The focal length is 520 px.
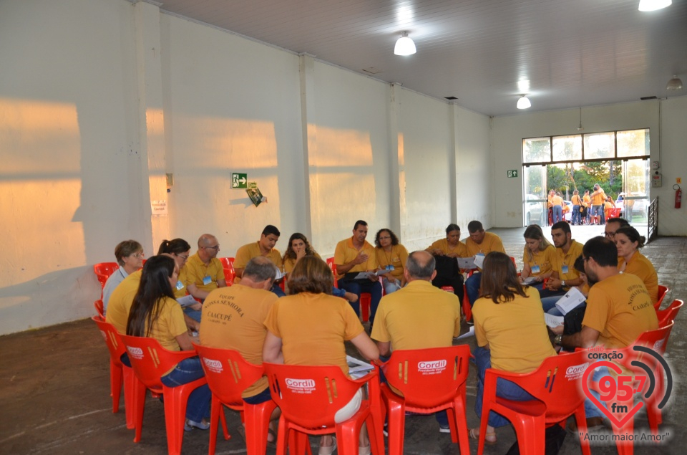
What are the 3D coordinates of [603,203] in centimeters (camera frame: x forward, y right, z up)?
(1741, 869, 79)

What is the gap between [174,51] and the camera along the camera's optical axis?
686 centimetres

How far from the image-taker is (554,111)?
15930mm

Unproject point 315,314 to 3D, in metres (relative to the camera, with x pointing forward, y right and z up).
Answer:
(2.56, -0.14, -0.43)

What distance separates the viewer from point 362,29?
7.73 metres

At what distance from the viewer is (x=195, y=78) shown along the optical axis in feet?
23.5

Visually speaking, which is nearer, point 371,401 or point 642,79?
point 371,401

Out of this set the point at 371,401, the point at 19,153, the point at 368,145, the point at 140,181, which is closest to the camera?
the point at 371,401

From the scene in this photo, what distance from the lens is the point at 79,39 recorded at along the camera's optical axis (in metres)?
5.88

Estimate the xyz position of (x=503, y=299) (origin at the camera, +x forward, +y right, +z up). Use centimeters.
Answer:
(268, 82, -37)

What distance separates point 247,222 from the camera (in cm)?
798

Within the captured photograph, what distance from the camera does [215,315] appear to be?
111 inches

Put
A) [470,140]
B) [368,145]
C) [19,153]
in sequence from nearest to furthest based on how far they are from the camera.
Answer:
1. [19,153]
2. [368,145]
3. [470,140]

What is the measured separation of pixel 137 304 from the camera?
298cm

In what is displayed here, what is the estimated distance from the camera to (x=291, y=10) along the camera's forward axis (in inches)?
270

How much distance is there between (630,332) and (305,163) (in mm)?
6739

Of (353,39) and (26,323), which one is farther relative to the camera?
(353,39)

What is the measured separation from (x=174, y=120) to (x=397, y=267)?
3.53 m

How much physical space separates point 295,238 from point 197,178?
241 cm

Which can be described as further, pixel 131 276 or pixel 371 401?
pixel 131 276

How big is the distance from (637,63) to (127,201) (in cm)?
984

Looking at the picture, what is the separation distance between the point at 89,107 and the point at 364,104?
5.83 metres

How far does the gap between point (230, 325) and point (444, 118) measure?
1231 centimetres
